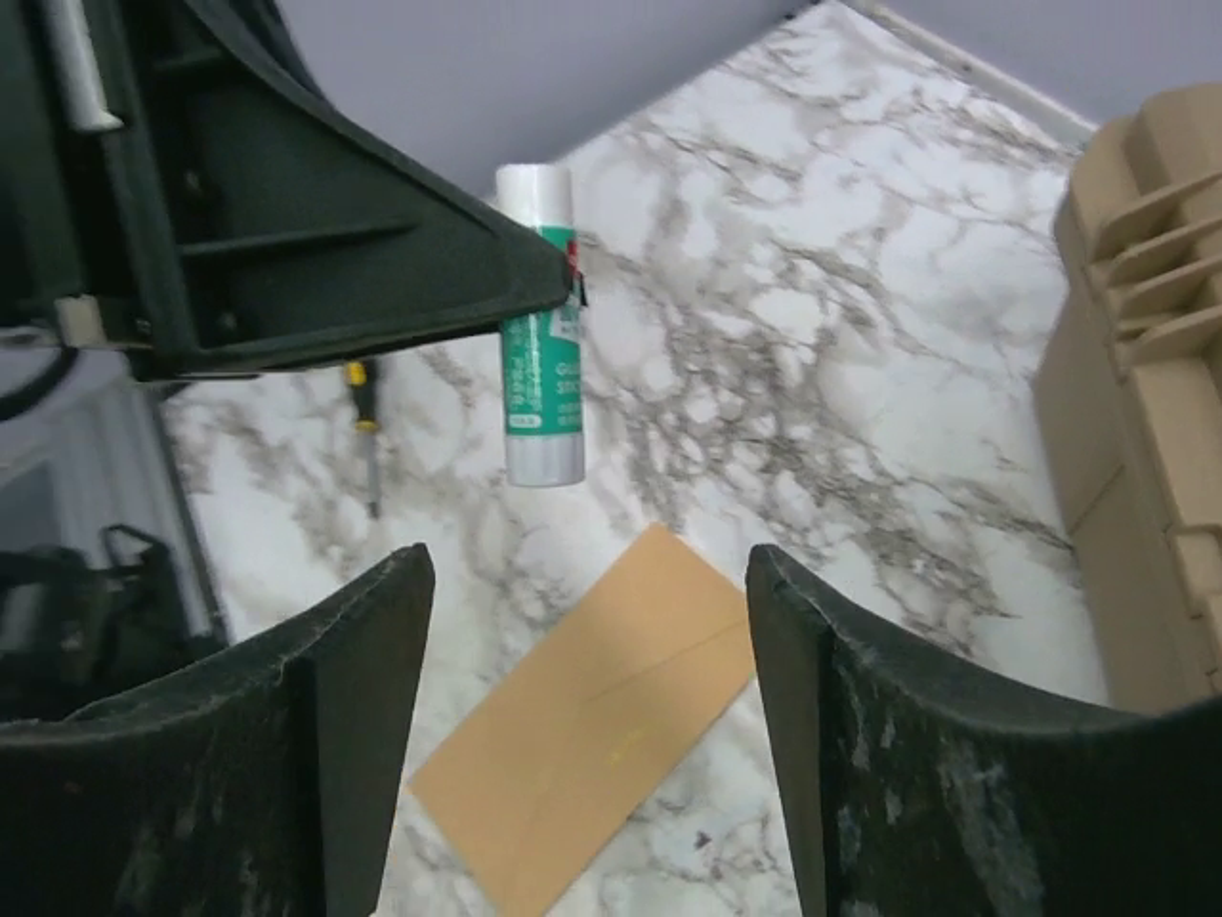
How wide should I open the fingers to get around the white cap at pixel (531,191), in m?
0.017m.

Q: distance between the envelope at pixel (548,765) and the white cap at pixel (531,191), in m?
0.353m.

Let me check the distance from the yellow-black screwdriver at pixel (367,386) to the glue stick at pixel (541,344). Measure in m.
0.445m.

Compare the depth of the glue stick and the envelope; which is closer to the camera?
The glue stick.

